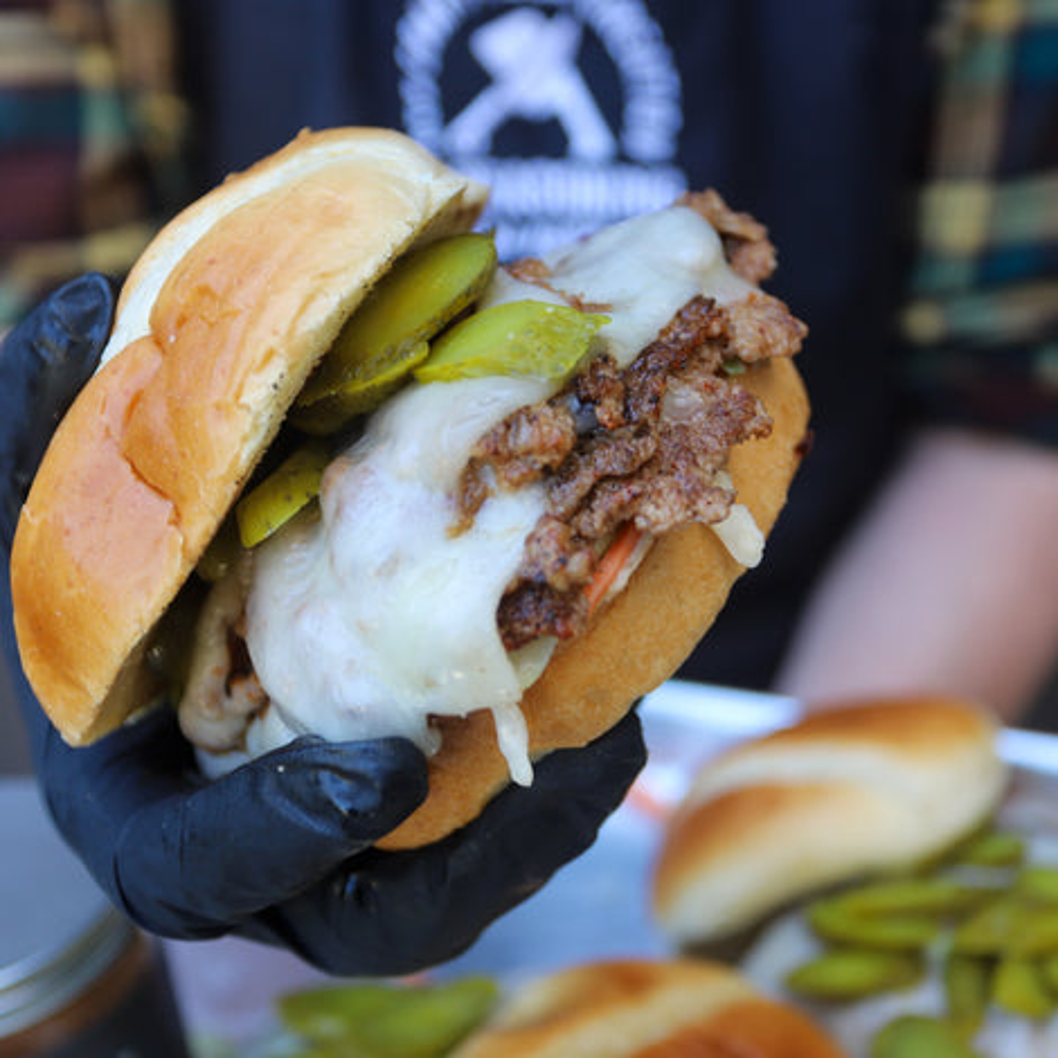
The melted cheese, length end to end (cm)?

11.0

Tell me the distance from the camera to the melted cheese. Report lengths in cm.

29.3

